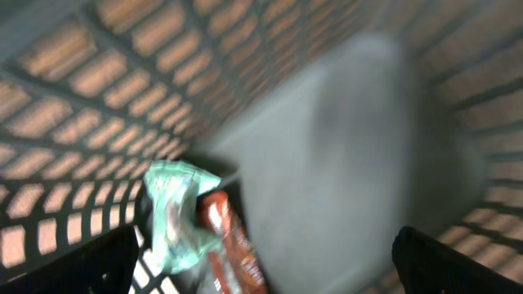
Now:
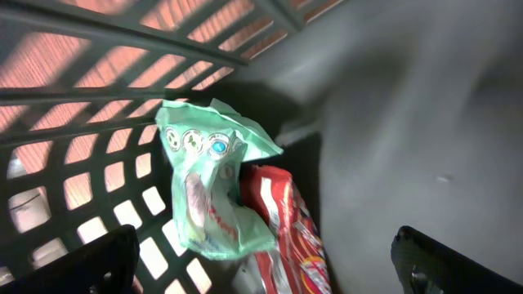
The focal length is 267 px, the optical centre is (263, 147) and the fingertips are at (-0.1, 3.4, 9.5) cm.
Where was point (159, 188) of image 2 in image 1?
[140, 225]
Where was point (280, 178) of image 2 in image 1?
[221, 199]
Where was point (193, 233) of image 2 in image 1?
[169, 244]
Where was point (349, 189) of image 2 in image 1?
[260, 206]
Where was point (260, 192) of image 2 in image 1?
[209, 214]
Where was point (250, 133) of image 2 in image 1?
[201, 174]
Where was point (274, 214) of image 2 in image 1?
[219, 224]
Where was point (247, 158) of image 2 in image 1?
[199, 193]
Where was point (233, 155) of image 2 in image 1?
[193, 188]
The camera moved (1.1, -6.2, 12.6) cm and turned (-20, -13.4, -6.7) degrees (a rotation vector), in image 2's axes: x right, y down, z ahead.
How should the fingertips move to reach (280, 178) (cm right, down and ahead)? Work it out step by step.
Match in image 1: (221, 199)
Lens distortion: small
With the camera's turn undone = (221, 199) rotated by (20, 13.4, 6.7) degrees = (284, 103)
Disparity in y = 103 − 178 = -75 px
Pixels from centre = 103 − 147 = -44 px
Depth = (focal length × move down − pixels from centre × move ahead) / disparity = (267 × (-6.2) − (-44) × 12.6) / (-75) = (-1655.4 − (-554.4)) / (-75) = -1101 / (-75) = 14.7 cm
Right of the camera = (x − centre x) × depth / focal length = (280 − 263) × 14.7 / 267 = 0.9 cm
Down from the camera = (y − centre y) × depth / focal length = (178 − 147) × 14.7 / 267 = 1.7 cm
Offset = (right, down, depth) − fingertips = (0.9, 1.7, 14.7) − (-0.1, 3.4, 9.5) = (1.0, -1.7, 5.2) cm
Between the fingers? no
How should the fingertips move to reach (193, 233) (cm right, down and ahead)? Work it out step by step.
Match in image 1: (169, 244)
Lens distortion: small
With the camera's turn undone = (169, 244) rotated by (20, 13.4, 6.7) degrees = (234, 138)
Disparity in y = 138 − 233 = -95 px
Pixels from centre = 138 − 147 = -9 px
Depth = (focal length × move down − pixels from centre × move ahead) / disparity = (267 × (-6.2) − (-9) × 12.6) / (-95) = (-1655.4 − (-113.4)) / (-95) = -1542 / (-95) = 16.2 cm
Right of the camera = (x − centre x) × depth / focal length = (193 − 263) × 16.2 / 267 = -4.2 cm
Down from the camera = (y − centre y) × depth / focal length = (233 − 147) × 16.2 / 267 = 5.2 cm
Offset = (right, down, depth) − fingertips = (-4.2, 5.2, 16.2) − (-0.1, 3.4, 9.5) = (-4.1, 1.8, 6.7) cm
Between the fingers? no
